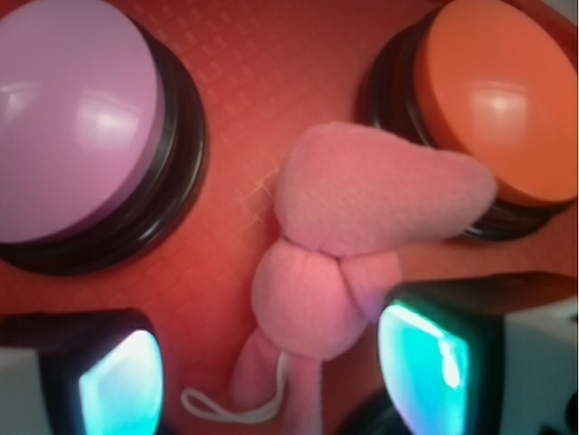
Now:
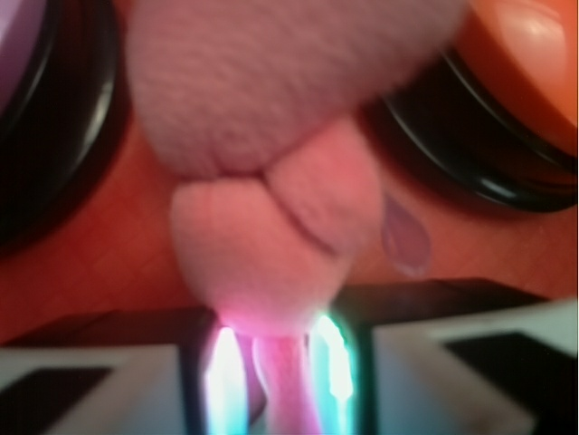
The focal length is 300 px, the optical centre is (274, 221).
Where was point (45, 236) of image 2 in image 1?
[145, 254]
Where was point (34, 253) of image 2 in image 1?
[136, 266]
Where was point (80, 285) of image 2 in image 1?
[171, 290]
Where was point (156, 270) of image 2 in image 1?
[226, 279]
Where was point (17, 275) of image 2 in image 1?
[122, 283]
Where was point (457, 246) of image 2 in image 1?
[439, 264]
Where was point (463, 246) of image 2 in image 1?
[444, 264]
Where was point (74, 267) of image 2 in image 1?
[167, 277]
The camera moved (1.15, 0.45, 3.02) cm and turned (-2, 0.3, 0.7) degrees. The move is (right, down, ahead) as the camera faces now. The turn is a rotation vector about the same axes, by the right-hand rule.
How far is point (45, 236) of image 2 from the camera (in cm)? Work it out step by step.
Same point in image 1: (145, 254)
Lens distortion: too large to triangulate
Depth by eye ≈ 6.8 cm
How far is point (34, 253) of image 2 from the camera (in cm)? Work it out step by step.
Same point in image 1: (136, 266)
Lens distortion: too large to triangulate
Depth by eye ≈ 6.8 cm
